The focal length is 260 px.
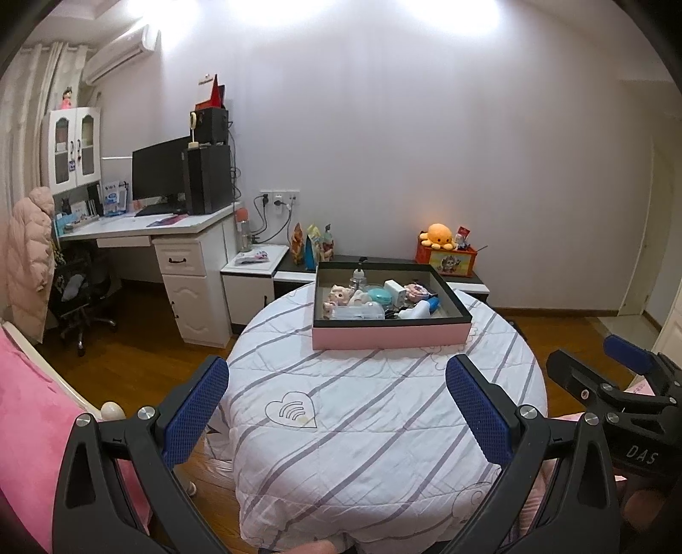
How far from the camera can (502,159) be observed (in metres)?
1.271

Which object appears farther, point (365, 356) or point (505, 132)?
point (505, 132)

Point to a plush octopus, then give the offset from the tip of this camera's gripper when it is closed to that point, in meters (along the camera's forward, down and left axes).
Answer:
(439, 235), offset (1.206, -0.281, -0.569)

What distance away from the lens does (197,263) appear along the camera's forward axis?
3.747 ft

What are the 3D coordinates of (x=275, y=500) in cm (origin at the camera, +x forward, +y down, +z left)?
(22.4, 26.0, 7.0)

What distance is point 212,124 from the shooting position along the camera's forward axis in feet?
3.533

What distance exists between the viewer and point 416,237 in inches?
61.31

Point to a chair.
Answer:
[81, 294]

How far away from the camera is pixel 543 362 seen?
1254 millimetres

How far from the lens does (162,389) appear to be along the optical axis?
41.98 inches

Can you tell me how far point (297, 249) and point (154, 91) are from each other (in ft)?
5.408

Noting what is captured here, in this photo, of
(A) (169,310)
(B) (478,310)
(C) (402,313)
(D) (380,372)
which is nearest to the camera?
(D) (380,372)

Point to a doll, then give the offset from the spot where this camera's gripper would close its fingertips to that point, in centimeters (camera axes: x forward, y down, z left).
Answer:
(339, 296), offset (37.6, -0.4, -1.0)

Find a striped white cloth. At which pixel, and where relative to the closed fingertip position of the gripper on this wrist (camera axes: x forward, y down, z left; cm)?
[362, 426], offset (16.2, 14.9, -3.6)

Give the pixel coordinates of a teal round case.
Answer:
(378, 295)

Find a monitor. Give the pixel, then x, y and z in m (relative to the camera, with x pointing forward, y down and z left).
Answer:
(160, 175), at (1.306, -0.671, 1.108)

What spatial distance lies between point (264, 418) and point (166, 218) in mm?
1341

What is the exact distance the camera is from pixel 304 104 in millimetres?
1252

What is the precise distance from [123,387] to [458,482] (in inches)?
61.50

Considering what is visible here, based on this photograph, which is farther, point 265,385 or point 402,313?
point 402,313

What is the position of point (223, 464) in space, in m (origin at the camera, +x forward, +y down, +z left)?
(0.773, 0.717, 0.431)

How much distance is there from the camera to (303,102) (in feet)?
4.096

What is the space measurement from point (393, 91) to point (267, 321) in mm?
1420
